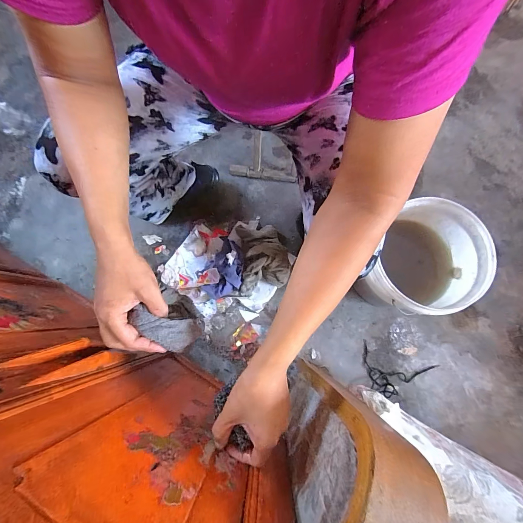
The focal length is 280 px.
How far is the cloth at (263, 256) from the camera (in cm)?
80.6
